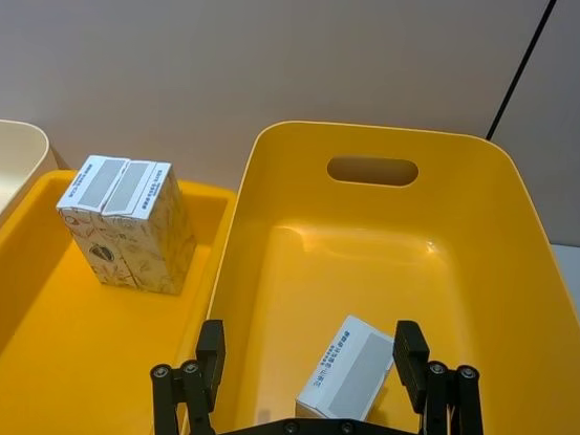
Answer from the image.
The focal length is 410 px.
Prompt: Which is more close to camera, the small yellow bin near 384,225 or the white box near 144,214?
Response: the white box

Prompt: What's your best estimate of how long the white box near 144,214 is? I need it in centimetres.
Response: 11.2 cm

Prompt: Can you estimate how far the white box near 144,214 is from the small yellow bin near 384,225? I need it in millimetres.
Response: 233 mm

